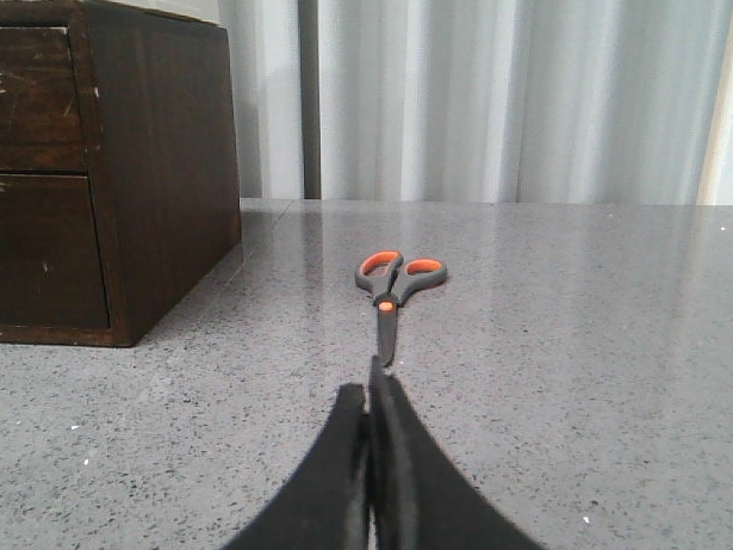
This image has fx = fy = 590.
**Report the point-to-point distance between pixel (339, 82) and pixel (658, 292). (in millimeters)**
455mm

**How far away does pixel (577, 113) sit from the point where this was shot (millimeters)?**
754mm

**Tell me the distance between the camera and pixel (339, 82). (in millimeters)**
743mm

**Pixel (658, 292) vs pixel (162, 82), which is nearer the lens?**
pixel (162, 82)

**depth from camera for pixel (720, 99)
(in millimeters)**
738mm

**I want to know how far pixel (162, 82) is from pixel (577, 113). (in millimeters)**
542mm

